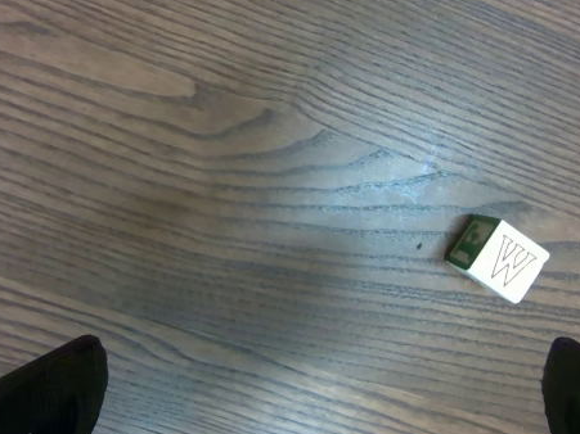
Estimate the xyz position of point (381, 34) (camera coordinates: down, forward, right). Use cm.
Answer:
(-9.4, 21.0, 4.7)

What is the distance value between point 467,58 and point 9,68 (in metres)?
0.228

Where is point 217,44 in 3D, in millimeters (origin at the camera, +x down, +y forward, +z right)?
(-86, 209, -35)

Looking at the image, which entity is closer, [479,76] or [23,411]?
[23,411]

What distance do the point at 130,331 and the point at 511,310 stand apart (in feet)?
0.666

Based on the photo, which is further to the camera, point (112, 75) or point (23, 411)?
point (112, 75)

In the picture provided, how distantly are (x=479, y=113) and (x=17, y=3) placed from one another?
0.235 metres

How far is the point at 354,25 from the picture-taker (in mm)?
210

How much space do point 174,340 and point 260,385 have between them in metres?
0.051

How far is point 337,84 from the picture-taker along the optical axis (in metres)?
0.212

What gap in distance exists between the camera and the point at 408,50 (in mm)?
211

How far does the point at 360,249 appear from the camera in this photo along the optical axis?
21.8 cm

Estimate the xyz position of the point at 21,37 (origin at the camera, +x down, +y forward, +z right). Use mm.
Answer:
(-86, 207, -128)

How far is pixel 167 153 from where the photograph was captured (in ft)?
0.696

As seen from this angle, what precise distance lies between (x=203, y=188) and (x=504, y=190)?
15.9 cm

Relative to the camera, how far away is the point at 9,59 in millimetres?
207

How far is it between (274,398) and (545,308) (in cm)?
15.7

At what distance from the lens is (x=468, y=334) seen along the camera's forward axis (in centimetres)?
22.3

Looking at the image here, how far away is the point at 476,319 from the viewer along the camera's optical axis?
0.729ft

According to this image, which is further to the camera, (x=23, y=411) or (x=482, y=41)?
(x=482, y=41)

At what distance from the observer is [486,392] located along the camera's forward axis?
0.225m
